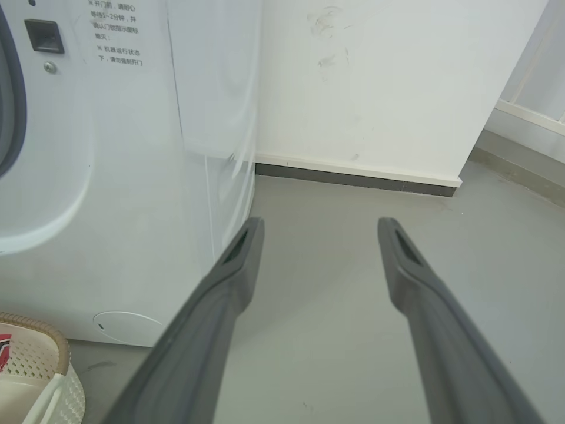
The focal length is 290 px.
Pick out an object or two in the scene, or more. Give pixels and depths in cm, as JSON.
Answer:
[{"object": "white wall", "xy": [382, 88], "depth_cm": 77.7}, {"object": "washing machine", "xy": [117, 176], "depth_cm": 27.7}]

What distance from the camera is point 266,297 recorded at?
2.036ft

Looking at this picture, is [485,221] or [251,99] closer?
[251,99]

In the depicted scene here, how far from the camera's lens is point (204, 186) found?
33.2 centimetres

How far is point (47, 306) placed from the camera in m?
0.43

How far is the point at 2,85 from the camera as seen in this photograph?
0.25m

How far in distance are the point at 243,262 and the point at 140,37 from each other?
0.19m

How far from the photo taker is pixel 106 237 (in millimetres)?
331

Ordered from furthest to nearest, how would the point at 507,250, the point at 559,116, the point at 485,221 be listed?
1. the point at 559,116
2. the point at 485,221
3. the point at 507,250

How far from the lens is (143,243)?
334mm

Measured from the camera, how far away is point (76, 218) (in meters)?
0.32

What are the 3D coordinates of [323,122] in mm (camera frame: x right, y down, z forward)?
(122, -267, 856)

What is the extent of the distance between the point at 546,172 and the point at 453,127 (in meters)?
0.64

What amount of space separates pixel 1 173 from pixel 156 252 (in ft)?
0.55

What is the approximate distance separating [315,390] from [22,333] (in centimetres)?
42.7

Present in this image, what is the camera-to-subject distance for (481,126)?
0.81 m

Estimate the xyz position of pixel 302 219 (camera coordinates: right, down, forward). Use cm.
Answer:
(5.7, 2.0, 82.5)

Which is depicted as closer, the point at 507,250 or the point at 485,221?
the point at 507,250
